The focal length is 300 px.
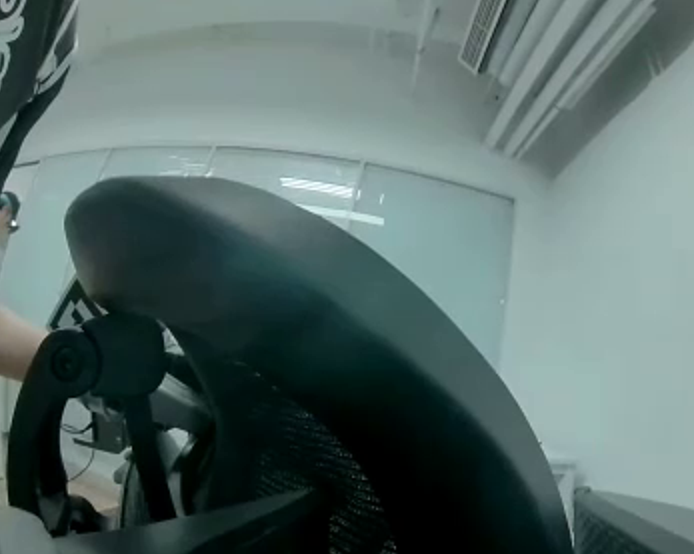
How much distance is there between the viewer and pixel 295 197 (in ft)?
6.770

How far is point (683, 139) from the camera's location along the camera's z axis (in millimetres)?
719

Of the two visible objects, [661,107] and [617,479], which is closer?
[617,479]

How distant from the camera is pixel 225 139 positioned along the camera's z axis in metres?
2.249

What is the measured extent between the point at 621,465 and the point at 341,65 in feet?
10.275

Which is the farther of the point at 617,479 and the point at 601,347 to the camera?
the point at 601,347

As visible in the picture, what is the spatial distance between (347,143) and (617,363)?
2102 millimetres

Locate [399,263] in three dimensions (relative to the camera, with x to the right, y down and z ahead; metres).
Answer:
(0.314, -0.092, 1.883)

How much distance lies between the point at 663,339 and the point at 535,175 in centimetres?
162.2

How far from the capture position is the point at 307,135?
7.143 ft

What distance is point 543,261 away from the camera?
1.774 m

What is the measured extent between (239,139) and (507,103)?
1.809 metres

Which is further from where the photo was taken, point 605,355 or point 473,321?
point 473,321

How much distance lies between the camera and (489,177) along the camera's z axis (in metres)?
1.968

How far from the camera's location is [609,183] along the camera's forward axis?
121.2 centimetres

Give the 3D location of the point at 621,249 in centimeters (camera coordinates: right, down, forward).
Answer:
(123.2, -19.6, 103.8)

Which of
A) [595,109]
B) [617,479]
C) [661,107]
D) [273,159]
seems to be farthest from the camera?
[273,159]

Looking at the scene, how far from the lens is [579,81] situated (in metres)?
1.228

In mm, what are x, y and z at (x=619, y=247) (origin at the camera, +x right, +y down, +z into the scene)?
(1237, -207, 1056)

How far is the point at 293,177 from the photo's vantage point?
6.908 ft

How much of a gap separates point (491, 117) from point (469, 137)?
0.300 m

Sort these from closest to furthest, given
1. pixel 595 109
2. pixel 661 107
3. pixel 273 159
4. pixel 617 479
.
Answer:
pixel 617 479, pixel 661 107, pixel 595 109, pixel 273 159

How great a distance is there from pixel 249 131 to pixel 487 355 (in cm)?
227.2
